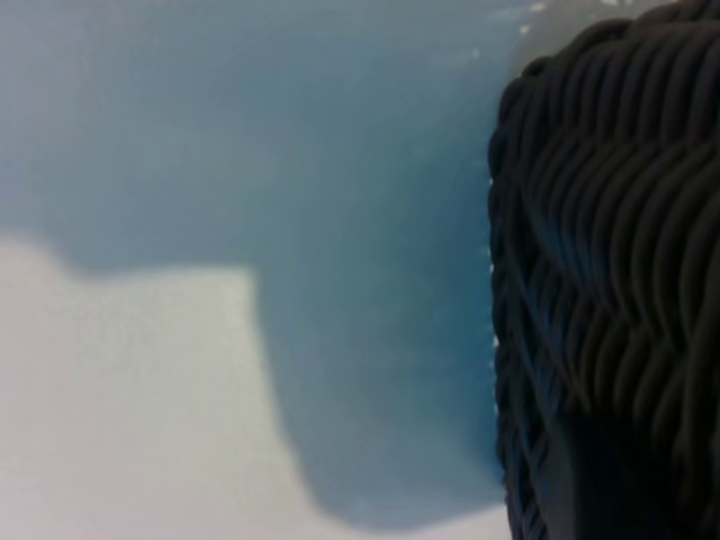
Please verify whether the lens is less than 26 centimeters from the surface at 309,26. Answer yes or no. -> Yes.
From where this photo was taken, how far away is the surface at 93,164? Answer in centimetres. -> 11.6 centimeters.
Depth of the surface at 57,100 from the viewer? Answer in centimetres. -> 11.0 centimeters.
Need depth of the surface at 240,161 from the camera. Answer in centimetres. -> 12.4 centimeters.
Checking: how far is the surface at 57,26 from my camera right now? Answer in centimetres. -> 10.5 centimeters.
